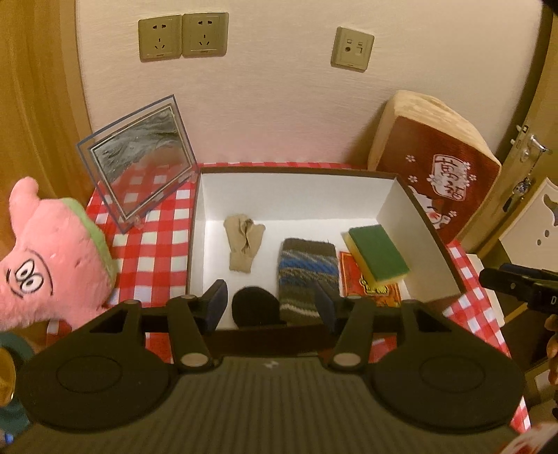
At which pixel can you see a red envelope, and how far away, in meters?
(383, 293), 0.380 meters

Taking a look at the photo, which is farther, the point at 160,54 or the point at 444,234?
the point at 444,234

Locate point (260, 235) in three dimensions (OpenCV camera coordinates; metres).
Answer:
(-0.016, 0.023, 0.434)

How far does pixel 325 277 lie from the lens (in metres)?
0.379

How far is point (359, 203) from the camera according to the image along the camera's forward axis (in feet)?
1.523

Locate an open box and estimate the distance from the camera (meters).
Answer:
[299,173], 0.401 meters

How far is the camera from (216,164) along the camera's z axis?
23.00 inches

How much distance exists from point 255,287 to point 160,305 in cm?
14.1

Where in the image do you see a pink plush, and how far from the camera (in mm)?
[52,258], 213 mm

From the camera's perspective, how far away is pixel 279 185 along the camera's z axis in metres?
0.413

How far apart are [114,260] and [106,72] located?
1.216 feet

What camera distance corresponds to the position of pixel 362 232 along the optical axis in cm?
43.2

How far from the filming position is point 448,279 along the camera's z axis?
29.7 cm

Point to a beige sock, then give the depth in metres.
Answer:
(242, 242), 0.410 metres

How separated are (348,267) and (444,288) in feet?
0.545

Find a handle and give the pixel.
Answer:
(536, 143)

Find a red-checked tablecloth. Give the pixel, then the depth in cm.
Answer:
[150,251], 39.5 cm

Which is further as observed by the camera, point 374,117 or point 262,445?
point 374,117

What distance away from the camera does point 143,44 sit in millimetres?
364

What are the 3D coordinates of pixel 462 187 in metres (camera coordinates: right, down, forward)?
(0.349, -0.063, 0.374)

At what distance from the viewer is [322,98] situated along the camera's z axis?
1.688ft

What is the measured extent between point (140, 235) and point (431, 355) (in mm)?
452

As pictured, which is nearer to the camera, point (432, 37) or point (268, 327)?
point (268, 327)
